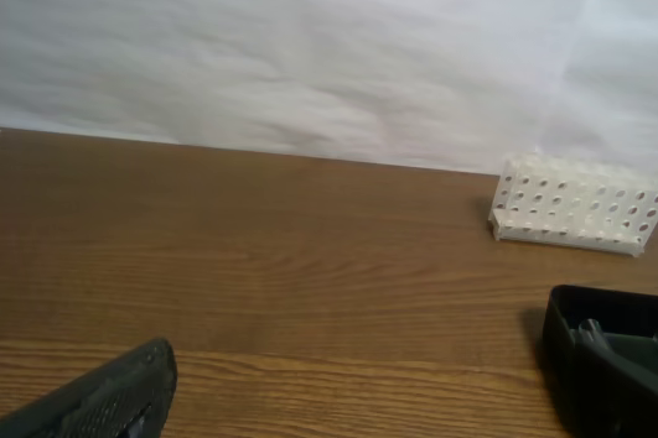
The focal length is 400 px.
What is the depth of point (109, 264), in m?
0.373
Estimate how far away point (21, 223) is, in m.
0.410
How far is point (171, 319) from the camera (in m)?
0.324
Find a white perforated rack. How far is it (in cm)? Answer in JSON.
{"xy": [570, 203], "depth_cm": 46.7}
